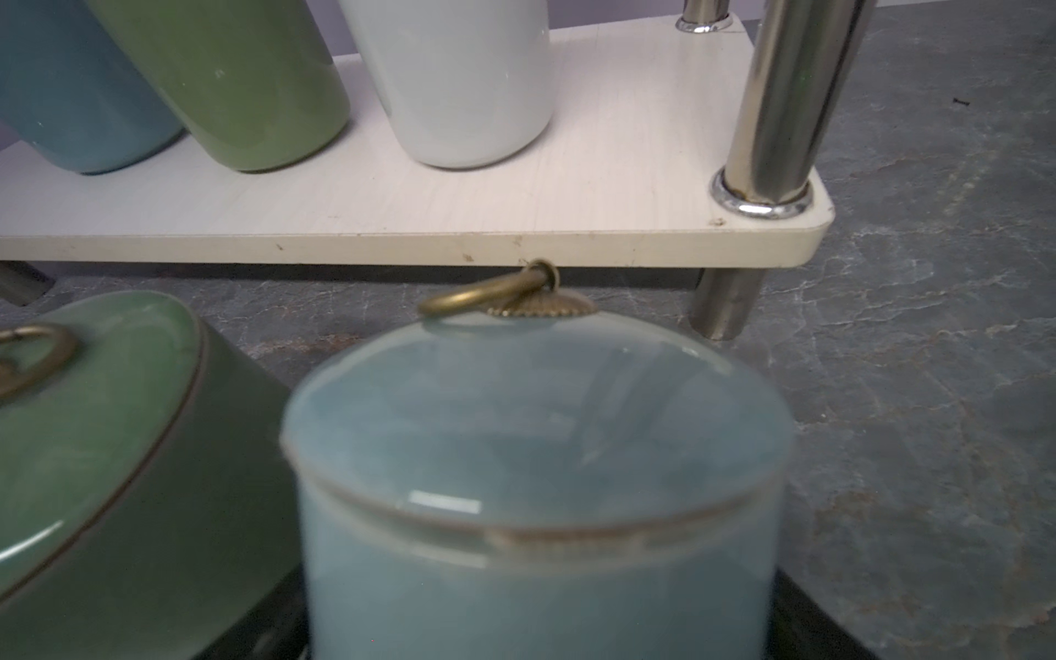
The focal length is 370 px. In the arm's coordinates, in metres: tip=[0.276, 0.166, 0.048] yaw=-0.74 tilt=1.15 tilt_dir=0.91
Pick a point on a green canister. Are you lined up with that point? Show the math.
Green canister: at (236, 62)
Going straight down, the gripper lands at: (553, 561)
Gap right in the picture ≈ -0.113 m
Gap up in the picture ≈ 0.151 m
Picture right, in the arm's axes = (cos(yaw), sin(yaw)) = (cos(-0.74), sin(-0.74)) = (0.738, -0.674)
Picture up, in the arm's axes = (-sin(yaw), cos(yaw)) = (0.674, 0.738)
Move = gap right × picture right + gap up × picture up = -0.113 × (0.738, -0.674) + 0.151 × (0.674, 0.738) = (0.018, 0.188) m
Target = tip + move = (0.276, 0.166) + (0.018, 0.188) = (0.294, 0.354) m
Length of the move = √(0.018² + 0.188²) = 0.189 m
Lined up (within 0.02 m)? 0.189 ≥ 0.02, so no
